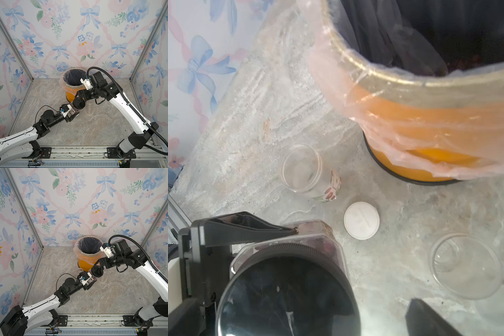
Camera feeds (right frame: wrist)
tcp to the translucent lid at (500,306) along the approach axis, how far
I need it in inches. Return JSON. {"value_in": 5.7}
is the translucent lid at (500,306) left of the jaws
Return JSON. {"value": false}
